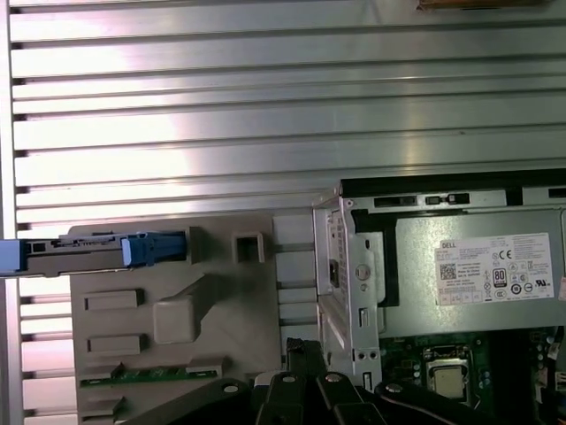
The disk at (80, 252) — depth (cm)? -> 22 centimeters
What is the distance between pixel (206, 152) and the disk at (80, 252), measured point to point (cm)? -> 19 centimeters
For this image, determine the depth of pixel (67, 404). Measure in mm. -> 368 millimeters
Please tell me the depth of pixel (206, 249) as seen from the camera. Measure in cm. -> 37 centimeters
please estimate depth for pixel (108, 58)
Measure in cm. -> 38 centimeters
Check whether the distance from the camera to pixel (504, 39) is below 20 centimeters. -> No
